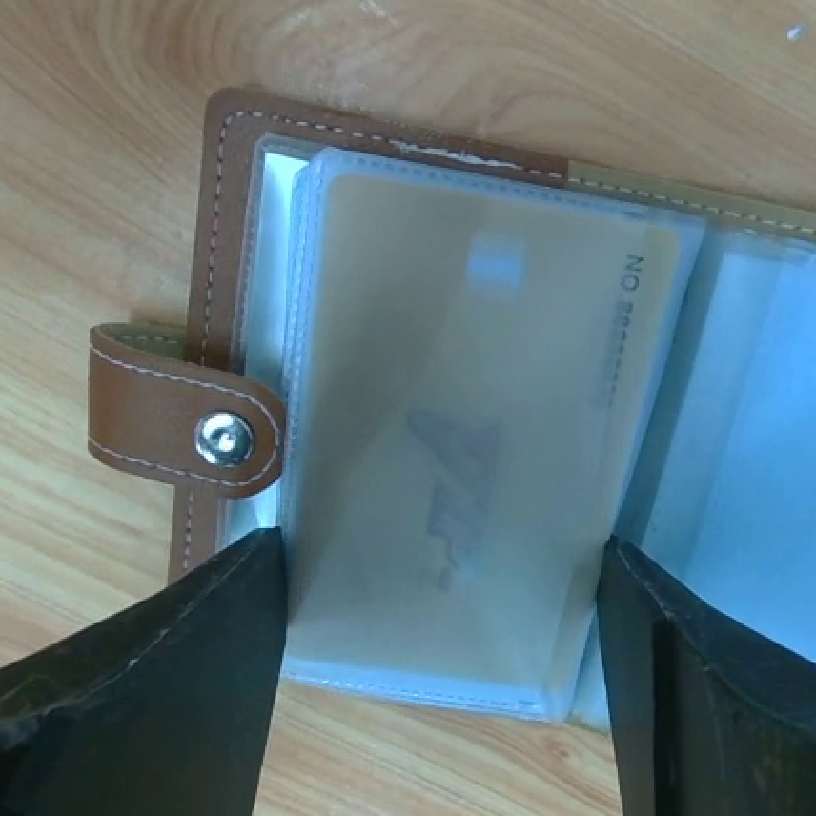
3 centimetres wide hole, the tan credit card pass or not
No.
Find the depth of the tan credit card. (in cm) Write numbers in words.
Thirteen centimetres.
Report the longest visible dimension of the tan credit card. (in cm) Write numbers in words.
Eight centimetres.
